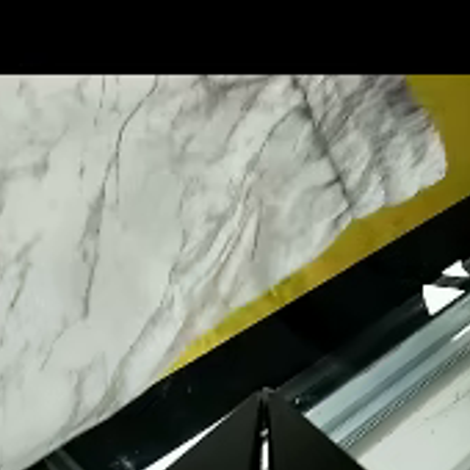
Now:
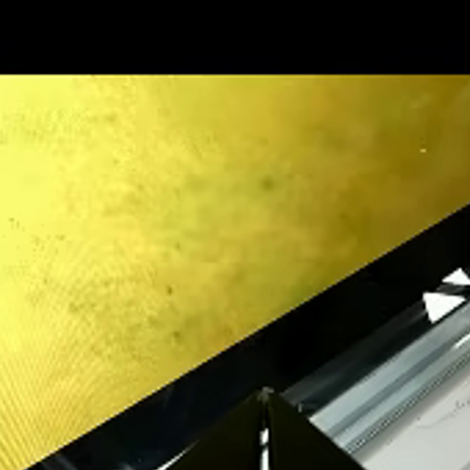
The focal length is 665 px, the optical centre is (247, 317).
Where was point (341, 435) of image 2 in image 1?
[338, 429]
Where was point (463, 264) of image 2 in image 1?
[463, 255]
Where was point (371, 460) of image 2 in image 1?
[369, 454]
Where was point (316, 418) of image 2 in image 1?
[312, 413]
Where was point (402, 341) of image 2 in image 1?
[401, 333]
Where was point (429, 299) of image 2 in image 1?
[428, 292]
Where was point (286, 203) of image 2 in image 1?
moved
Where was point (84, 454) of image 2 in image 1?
[81, 447]
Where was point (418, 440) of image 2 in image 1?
[418, 433]
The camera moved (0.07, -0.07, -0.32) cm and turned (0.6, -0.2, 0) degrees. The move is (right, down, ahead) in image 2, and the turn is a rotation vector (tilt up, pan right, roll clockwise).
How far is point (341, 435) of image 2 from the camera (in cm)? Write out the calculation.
In image 1: (338, 429)
Lens distortion: small
With the camera's turn undone = (338, 429) rotated by (-0.6, 0.2, 0) degrees = (341, 436)
Parallax in y = 436 - 435 = 1 px, too small to triangulate
Depth by eye ≈ 39.7 cm
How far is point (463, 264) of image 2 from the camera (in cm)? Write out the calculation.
In image 1: (463, 255)
Lens distortion: small
With the camera's turn undone = (463, 255) rotated by (-0.6, 0.2, 0) degrees = (465, 262)
Parallax in x = 465 - 463 = 2 px, too small to triangulate
Depth by eye ≈ 44.4 cm
